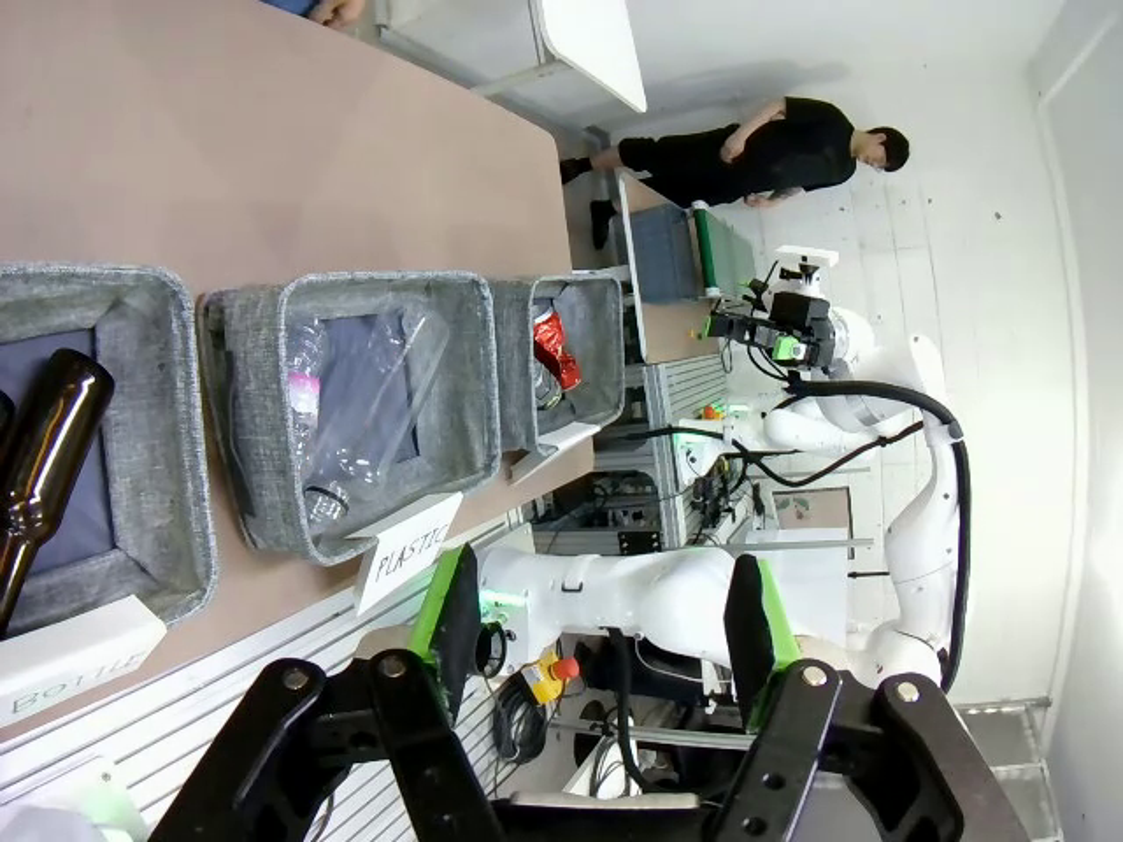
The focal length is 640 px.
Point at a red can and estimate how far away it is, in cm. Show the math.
Position in the image: (558, 348)
Opposite edges: (539, 316), (567, 390)
Size in the image = sqrt((567 - 539)^2 + (390 - 316)^2) = 79 px
Physical size ≈ 11.6 cm
Depth = focal length * physical size / size in the image = 640 * 11.6 / 79 = 94.0 cm
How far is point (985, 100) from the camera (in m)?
1.920
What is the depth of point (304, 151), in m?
0.559
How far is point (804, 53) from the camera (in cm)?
205.8
